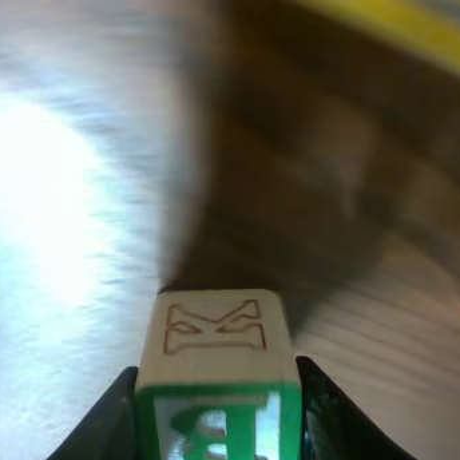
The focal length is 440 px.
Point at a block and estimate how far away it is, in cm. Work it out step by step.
Location: (218, 381)
Opposite edges: (137, 385), (300, 385)
Span in pixels = 300 − 137 = 163 px
Actual span ≈ 3.0 cm
Depth = focal length × actual span / span in pixels = 440 × 3.0 / 163 = 8.1 cm
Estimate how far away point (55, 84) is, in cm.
7.7
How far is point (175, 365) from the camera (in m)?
0.084
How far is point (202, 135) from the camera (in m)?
0.082
